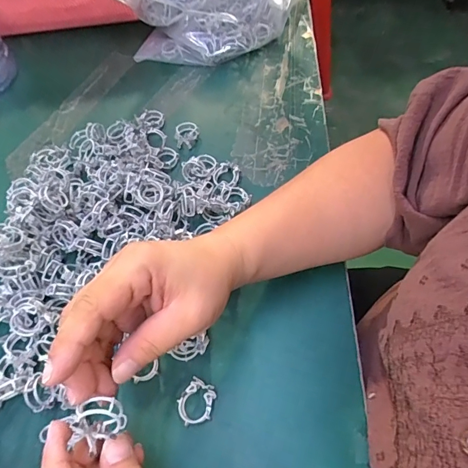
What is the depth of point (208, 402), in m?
0.282
